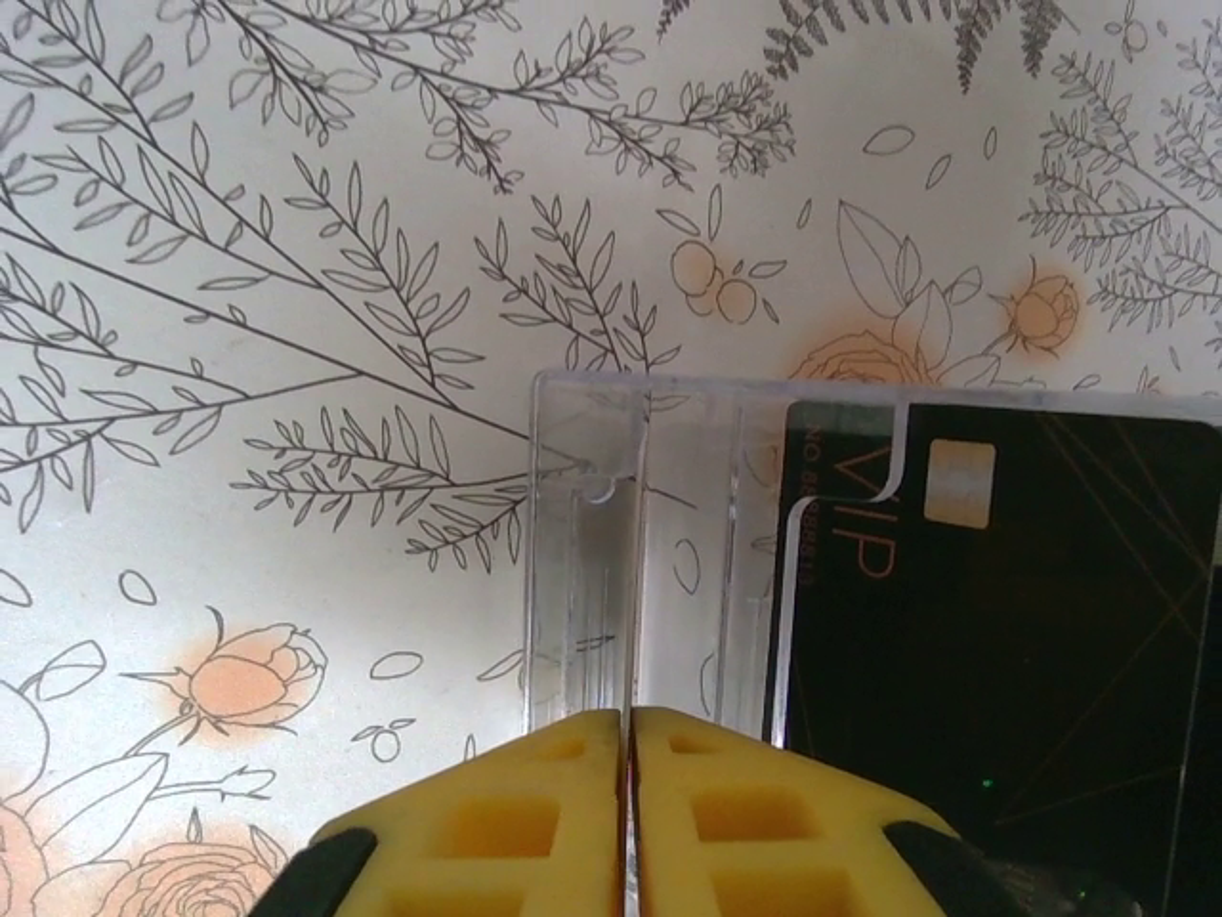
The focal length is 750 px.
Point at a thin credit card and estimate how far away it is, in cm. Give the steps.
Position in the image: (1003, 612)
Endpoints: (999, 409), (999, 858)
Apparent size = 858 - 409 = 449 px
Physical size ~ 5.7 cm
Distance = focal length * physical size / apparent size = 750 * 5.7 / 449 = 9.5 cm
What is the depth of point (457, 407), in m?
0.121
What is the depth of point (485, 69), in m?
0.116
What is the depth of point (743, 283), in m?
0.137
